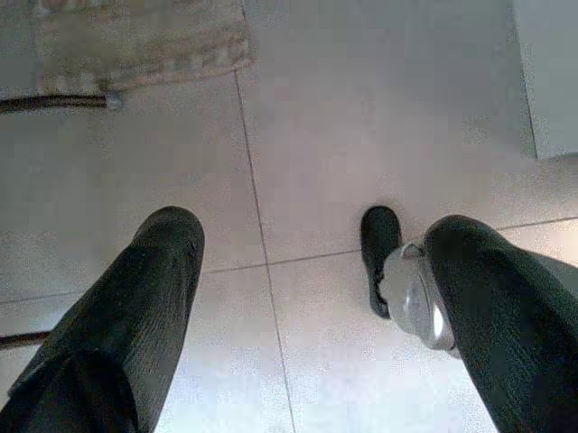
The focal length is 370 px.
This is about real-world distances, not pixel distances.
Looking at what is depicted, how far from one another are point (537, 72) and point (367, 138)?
0.28m

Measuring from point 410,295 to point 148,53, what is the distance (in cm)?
57.9

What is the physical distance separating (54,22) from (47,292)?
1.589 feet

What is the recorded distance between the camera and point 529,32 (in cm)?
56.7

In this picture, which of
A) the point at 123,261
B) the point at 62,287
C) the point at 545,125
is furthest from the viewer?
the point at 62,287

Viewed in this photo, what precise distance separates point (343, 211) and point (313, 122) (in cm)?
16.0

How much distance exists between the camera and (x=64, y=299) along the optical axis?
66.9cm

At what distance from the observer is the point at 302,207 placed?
2.080ft

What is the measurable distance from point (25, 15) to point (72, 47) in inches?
4.04

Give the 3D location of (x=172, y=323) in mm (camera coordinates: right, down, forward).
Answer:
(-24, 21, 73)

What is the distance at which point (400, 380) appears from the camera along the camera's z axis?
64.2 centimetres

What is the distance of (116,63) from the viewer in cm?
63.4

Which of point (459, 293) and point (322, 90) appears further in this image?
point (322, 90)

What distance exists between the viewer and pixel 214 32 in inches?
24.41

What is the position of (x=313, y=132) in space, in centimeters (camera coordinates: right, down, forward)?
(3.7, -14.4, 62.5)

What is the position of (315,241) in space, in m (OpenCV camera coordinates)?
(0.041, 0.043, 0.637)

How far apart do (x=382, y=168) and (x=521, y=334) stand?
1.899ft

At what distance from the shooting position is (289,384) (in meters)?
0.66

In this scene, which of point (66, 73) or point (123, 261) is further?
point (66, 73)

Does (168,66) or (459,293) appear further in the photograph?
(168,66)

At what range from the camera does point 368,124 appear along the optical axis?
61.9 centimetres

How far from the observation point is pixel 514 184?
2.011ft

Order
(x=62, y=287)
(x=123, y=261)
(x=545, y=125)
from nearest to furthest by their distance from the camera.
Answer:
1. (x=123, y=261)
2. (x=545, y=125)
3. (x=62, y=287)
